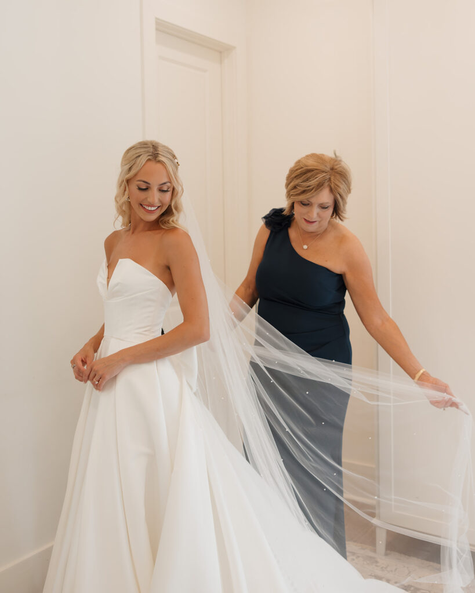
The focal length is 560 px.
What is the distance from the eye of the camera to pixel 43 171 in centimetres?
218

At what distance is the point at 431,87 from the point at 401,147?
0.25 m

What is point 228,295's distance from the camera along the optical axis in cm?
197

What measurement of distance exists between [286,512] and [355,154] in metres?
1.89

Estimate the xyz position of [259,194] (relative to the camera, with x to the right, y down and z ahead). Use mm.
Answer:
(128, -594, 3275)

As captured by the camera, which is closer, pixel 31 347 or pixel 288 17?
pixel 31 347

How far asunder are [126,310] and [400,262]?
1263 millimetres

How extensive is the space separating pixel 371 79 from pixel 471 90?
1.81 feet

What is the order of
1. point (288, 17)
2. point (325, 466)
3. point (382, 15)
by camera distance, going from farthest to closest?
point (288, 17), point (382, 15), point (325, 466)

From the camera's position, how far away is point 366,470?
79.7 inches

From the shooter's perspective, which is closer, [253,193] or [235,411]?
[235,411]

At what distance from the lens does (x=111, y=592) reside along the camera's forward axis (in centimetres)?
150

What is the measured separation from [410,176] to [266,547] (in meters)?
1.58

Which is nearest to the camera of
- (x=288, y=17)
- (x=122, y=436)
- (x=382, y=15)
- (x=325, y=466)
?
(x=122, y=436)

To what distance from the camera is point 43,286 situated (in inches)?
86.8

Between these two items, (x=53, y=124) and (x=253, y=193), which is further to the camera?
(x=253, y=193)

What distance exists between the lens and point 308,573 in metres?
1.70

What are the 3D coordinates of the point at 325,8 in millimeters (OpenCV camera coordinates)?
(461, -1505, 2951)

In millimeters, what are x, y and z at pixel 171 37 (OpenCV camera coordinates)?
(-335, -1314, 2865)

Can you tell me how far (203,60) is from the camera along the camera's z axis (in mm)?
3092

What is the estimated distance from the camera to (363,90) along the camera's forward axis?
2.88 metres

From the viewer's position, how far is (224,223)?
3270mm

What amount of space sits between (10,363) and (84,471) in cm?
65
